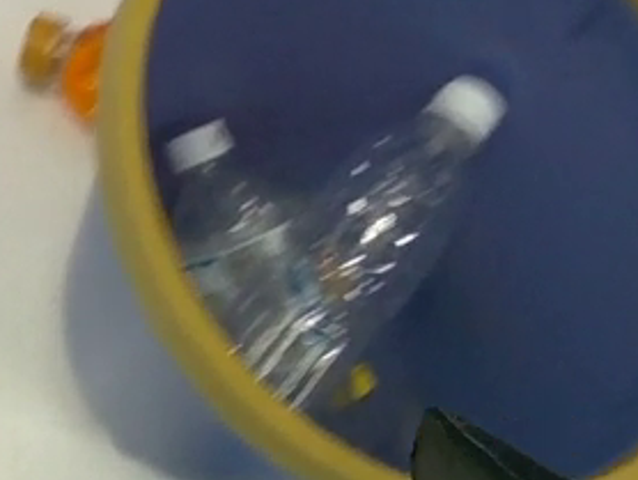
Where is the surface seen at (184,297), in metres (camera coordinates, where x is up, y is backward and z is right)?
(-0.016, -0.251, -0.038)

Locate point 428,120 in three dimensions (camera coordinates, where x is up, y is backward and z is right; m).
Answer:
(0.054, -0.434, 0.049)

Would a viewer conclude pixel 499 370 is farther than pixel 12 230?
No

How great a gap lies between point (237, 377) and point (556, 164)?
22.6cm

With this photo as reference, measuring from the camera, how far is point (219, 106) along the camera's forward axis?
0.46 meters

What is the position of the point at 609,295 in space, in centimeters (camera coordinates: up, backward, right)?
(-2.4, -39.0, 11.9)

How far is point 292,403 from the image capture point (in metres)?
0.44

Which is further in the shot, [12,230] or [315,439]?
[12,230]

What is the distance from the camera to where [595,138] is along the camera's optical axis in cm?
40.7

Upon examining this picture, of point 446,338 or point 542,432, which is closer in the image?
point 542,432

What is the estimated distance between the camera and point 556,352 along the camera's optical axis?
404 millimetres

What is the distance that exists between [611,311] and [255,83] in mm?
197

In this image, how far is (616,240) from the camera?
39.5 centimetres

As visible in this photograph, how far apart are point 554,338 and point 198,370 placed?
20.6 centimetres

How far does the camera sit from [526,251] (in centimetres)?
43.7

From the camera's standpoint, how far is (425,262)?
1.394 ft

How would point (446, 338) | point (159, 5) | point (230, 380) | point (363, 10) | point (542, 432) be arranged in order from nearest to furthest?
point (230, 380) < point (159, 5) < point (542, 432) < point (363, 10) < point (446, 338)

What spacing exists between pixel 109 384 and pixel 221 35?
21.9 cm

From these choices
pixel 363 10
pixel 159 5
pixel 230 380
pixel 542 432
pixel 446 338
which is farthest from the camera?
pixel 446 338

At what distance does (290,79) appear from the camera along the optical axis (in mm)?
456

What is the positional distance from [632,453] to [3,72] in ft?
1.36

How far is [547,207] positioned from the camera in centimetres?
42.8

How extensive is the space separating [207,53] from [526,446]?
217mm
